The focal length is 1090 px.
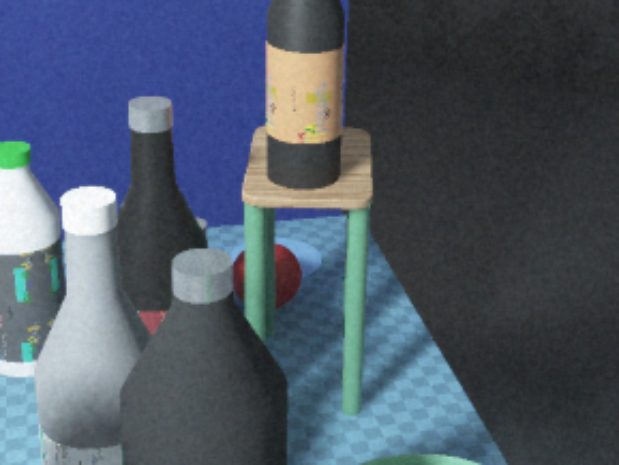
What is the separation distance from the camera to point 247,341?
594 mm

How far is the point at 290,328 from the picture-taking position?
1.109 meters

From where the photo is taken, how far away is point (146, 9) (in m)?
1.302

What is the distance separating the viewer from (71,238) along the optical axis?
0.672 metres

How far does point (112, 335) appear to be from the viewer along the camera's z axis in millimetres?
692

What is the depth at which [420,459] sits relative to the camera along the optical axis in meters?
0.781

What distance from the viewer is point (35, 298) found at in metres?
1.010
